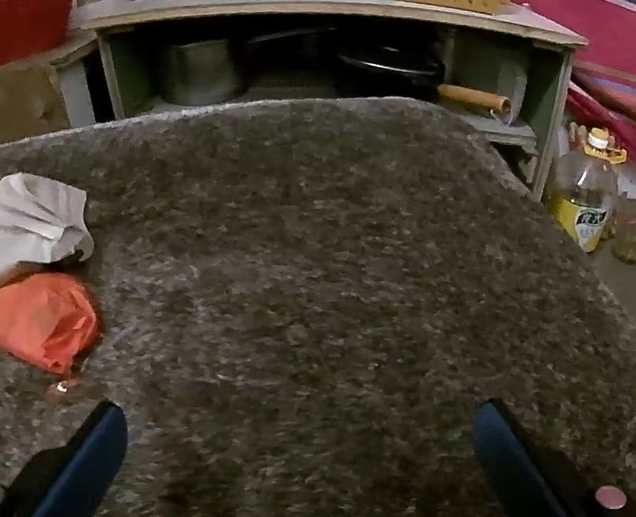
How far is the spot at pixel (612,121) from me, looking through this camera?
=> 100.4 cm.
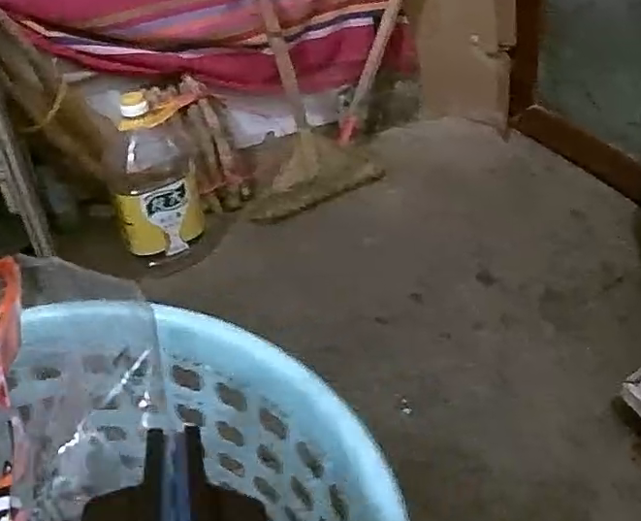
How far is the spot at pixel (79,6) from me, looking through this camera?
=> 101.5 cm.
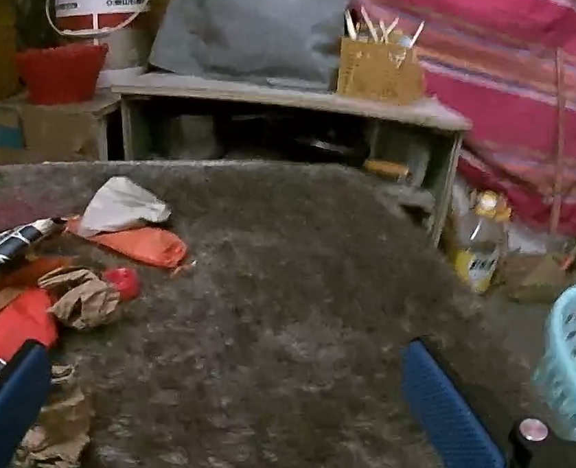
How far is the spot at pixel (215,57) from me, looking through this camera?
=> 93.9 cm.
